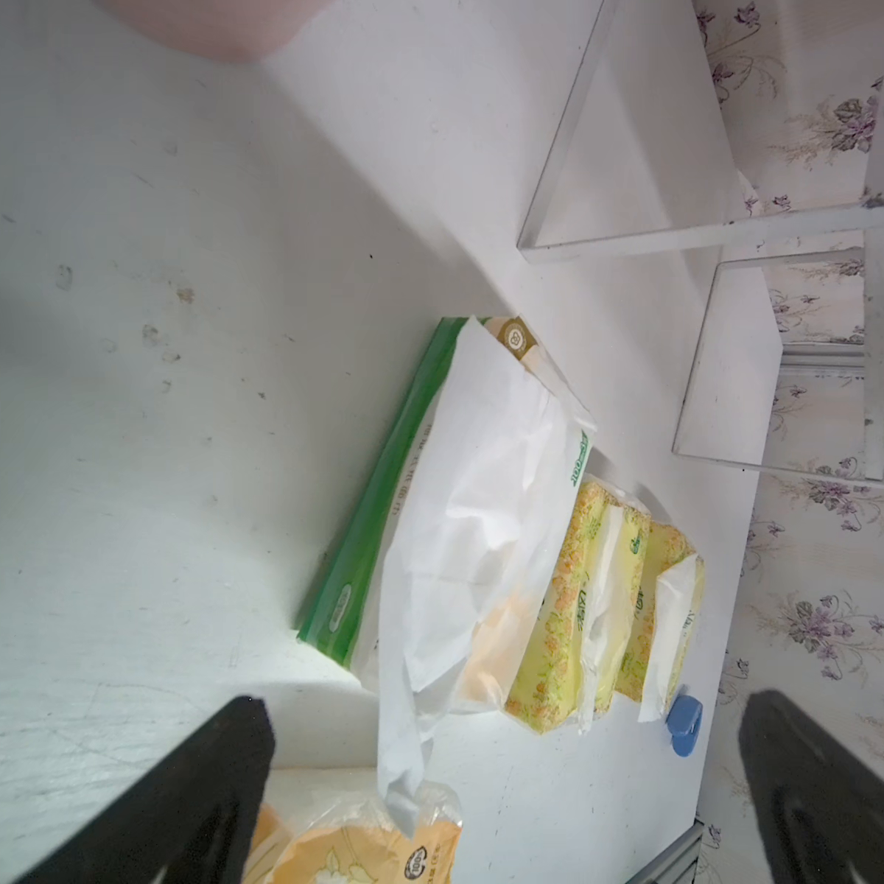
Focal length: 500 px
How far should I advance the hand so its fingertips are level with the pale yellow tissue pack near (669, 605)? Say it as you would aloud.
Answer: Twenty-one centimetres
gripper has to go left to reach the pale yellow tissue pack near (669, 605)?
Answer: No
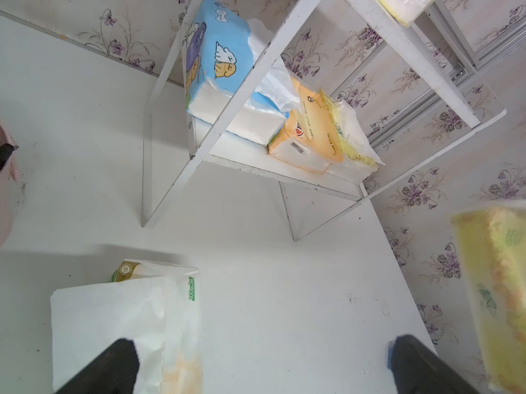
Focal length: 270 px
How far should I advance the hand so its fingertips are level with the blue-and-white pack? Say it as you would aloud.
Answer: Twenty-four centimetres
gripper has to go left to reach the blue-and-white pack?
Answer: Yes
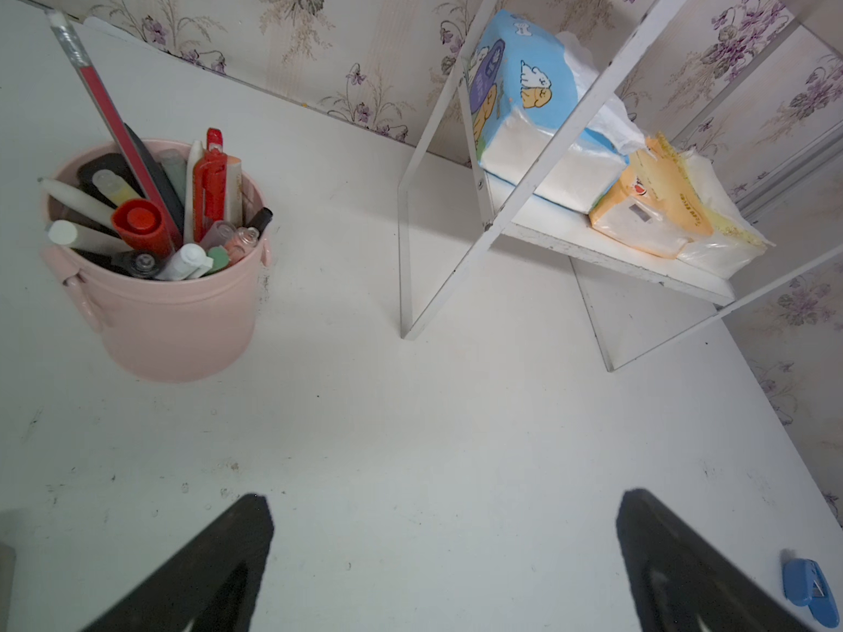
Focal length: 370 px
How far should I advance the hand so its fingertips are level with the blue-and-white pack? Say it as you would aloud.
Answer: Twenty-one centimetres
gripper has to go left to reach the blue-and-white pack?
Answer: No
